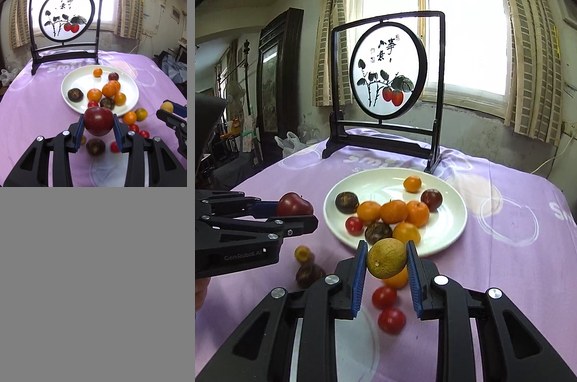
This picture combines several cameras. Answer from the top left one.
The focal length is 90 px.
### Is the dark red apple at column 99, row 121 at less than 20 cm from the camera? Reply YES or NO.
YES

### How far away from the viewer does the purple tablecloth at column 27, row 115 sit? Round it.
Approximately 22 cm.

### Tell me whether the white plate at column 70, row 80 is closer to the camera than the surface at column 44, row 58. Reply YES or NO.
YES

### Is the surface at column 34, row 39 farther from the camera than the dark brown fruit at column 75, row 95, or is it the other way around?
The surface at column 34, row 39 is further.

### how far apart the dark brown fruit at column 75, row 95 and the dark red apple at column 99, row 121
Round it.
approx 16 cm

